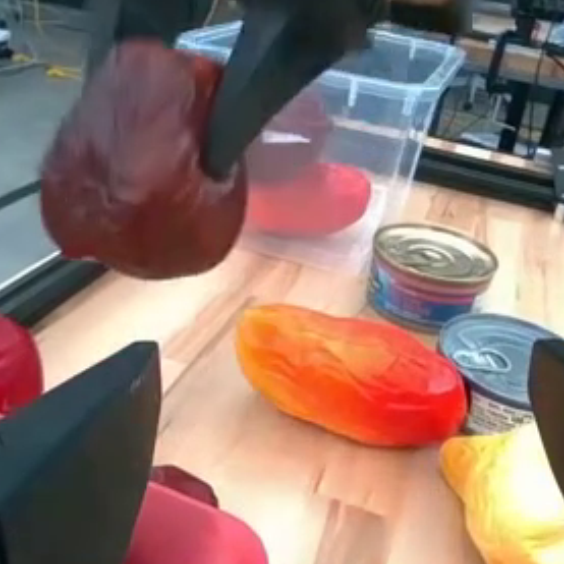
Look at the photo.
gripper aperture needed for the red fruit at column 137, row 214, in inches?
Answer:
2.6 in
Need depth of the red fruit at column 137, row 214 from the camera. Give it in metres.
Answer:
0.212 m
